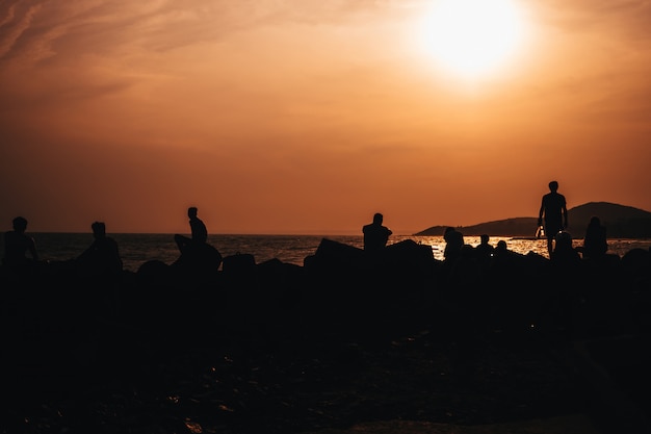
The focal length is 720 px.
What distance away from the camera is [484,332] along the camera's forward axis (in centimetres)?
1418

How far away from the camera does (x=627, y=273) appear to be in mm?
17016

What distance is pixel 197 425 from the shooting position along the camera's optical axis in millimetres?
8758

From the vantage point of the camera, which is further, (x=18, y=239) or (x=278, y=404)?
(x=18, y=239)

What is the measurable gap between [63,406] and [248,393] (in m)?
2.43

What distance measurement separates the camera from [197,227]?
17281 mm

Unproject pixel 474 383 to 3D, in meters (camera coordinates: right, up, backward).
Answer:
(2.19, -2.44, -10.52)

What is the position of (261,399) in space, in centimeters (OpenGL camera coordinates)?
(-88, -251, -991)

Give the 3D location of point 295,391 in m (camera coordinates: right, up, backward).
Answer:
(-0.42, -2.50, -10.26)

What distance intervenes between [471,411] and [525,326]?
6082 millimetres

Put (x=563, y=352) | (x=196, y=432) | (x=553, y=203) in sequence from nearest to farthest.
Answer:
(x=563, y=352) → (x=196, y=432) → (x=553, y=203)

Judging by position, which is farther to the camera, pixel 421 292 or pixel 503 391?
pixel 421 292

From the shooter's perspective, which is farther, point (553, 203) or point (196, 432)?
point (553, 203)

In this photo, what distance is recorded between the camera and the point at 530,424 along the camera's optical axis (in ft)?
28.2

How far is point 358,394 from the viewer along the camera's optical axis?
10.0 meters

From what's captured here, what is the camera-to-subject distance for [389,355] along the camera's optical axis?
40.4 feet

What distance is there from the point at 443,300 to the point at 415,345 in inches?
118

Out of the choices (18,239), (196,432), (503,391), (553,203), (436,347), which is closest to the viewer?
(196,432)

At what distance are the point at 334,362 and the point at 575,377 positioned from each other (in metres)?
6.79

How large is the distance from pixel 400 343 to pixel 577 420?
480 cm

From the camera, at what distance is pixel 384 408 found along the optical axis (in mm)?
9367

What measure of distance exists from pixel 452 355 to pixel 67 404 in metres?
6.29

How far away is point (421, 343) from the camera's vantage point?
1318cm
